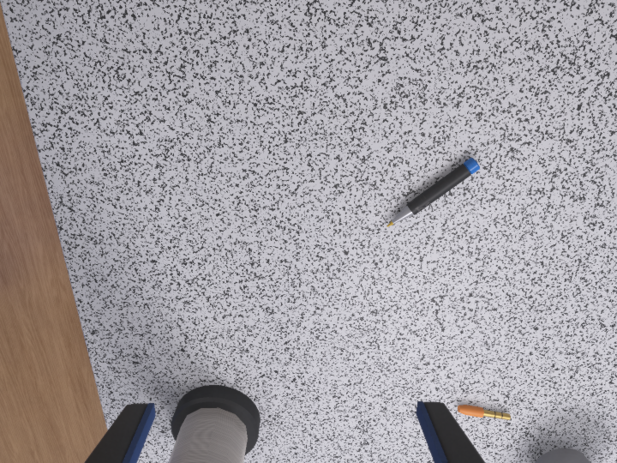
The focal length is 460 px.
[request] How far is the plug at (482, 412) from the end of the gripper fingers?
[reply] 38.1 cm
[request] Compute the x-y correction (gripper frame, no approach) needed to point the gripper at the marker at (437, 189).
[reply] 11.9 cm to the right, 1.9 cm up
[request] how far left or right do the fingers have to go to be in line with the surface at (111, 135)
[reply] 14.1 cm to the left
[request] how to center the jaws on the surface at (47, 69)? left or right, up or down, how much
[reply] 18.2 cm to the left, 11.0 cm up
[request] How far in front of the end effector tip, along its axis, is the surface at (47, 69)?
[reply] 24.8 cm
